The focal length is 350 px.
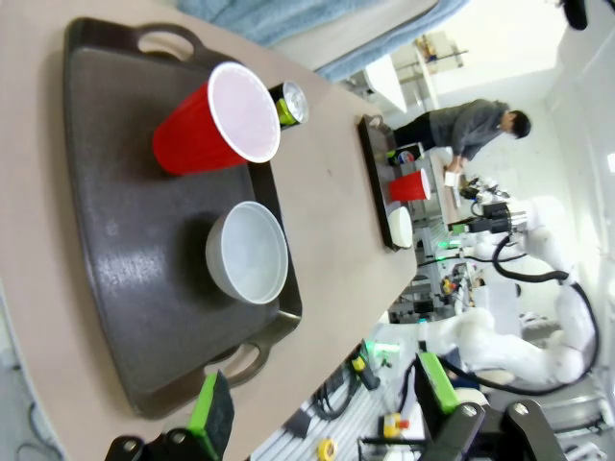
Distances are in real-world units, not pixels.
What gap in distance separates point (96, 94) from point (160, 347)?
0.829 feet

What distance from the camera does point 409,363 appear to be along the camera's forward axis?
108.6 cm

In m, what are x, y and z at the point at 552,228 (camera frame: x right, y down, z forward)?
(0.680, -0.022, 0.803)

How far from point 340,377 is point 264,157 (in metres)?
0.725

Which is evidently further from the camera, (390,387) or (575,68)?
(575,68)

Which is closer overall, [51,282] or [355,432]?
[51,282]

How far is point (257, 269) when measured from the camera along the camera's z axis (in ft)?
1.347

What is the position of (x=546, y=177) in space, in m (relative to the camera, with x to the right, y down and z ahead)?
(3.517, -0.863, 4.240)

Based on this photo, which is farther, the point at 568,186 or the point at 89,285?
the point at 568,186

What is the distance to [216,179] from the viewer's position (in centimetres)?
41.2

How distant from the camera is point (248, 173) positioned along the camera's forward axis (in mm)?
466

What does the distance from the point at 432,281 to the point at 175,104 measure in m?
2.665

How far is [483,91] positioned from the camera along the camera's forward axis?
419.3 centimetres

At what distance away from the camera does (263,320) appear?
0.446 metres

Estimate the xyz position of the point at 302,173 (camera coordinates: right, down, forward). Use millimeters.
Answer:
(-9, -109, 600)

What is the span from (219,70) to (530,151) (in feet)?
17.748

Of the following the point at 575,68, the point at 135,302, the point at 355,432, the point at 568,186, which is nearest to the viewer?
the point at 135,302

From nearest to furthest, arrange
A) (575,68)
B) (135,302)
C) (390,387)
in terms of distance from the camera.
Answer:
(135,302) → (390,387) → (575,68)

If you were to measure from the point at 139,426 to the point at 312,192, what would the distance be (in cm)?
47.0

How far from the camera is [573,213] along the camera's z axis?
413.5cm

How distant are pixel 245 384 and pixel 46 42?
43.2 centimetres

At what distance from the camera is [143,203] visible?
0.314 m

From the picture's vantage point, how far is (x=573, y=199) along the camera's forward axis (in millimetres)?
4080
